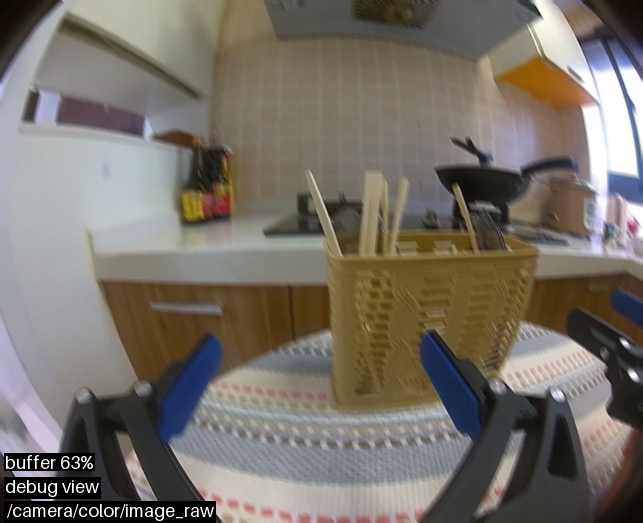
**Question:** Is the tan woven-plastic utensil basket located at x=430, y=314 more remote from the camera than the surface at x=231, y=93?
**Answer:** no

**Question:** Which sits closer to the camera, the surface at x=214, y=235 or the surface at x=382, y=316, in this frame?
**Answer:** surface at x=382, y=316

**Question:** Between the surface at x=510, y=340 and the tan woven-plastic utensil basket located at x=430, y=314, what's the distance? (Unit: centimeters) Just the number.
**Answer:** 11.3

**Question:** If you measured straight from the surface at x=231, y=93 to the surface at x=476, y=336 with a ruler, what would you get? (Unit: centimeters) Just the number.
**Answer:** 104.3

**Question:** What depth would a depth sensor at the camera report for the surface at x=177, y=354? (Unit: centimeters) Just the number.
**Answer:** 38.3

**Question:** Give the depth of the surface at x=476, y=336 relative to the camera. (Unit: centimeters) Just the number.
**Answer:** 16.7

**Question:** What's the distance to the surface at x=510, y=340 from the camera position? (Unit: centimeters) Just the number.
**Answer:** 17.6

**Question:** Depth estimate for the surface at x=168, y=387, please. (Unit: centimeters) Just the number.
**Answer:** 6.4

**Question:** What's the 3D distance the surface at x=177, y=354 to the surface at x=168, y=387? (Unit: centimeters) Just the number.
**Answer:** 40.4

